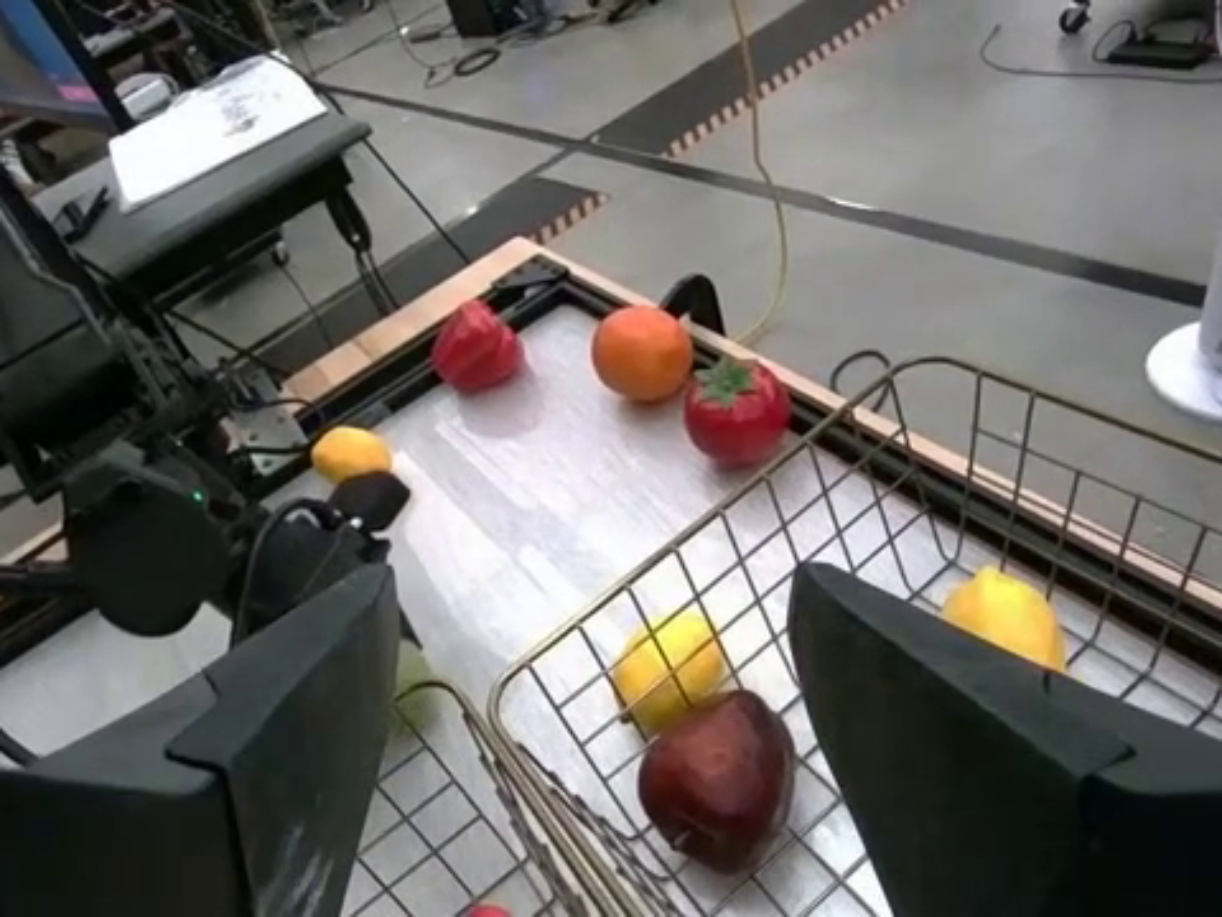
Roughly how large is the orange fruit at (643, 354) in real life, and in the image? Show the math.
Real size ≈ 7.7 cm
Edge pixels: (591, 354), (691, 354)
Size in pixels = 691 - 591 = 100 px
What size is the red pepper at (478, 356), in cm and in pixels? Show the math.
Real size ≈ 7.4 cm
Edge pixels: (445, 323), (503, 381)
Size in pixels = √((503 - 445)² + (381 - 323)²) = 82 px
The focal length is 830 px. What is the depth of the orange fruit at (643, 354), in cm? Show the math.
Depth = focal length · real size / size in pixels = 830 · 7.7 / 100 = 63.9 cm
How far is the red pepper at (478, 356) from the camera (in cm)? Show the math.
Depth = focal length · real size / size in pixels = 830 · 7.4 / 82 = 74.9 cm
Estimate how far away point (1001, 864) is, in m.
0.07
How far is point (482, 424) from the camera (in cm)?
73.2
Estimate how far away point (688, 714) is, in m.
0.40
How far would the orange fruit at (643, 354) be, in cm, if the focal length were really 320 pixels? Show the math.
Depth = focal length · real size / size in pixels = 320 · 7.7 / 100 = 24.6 cm
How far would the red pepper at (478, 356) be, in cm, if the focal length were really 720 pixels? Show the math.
Depth = focal length · real size / size in pixels = 720 · 7.4 / 82 = 65.0 cm
